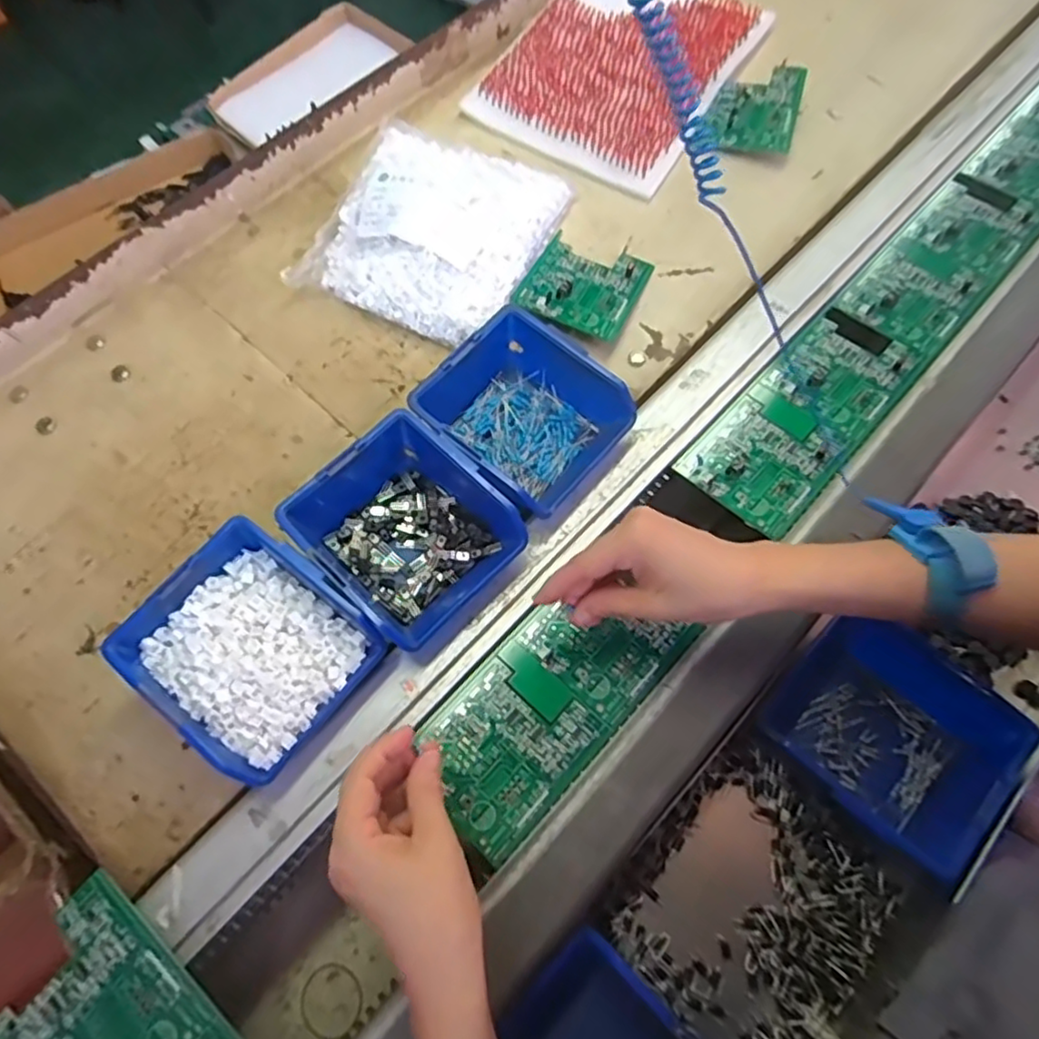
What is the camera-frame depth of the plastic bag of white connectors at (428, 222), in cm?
58.7
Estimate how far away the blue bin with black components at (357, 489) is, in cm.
46.0
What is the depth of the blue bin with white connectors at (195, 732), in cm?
42.9
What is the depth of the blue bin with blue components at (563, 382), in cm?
49.7
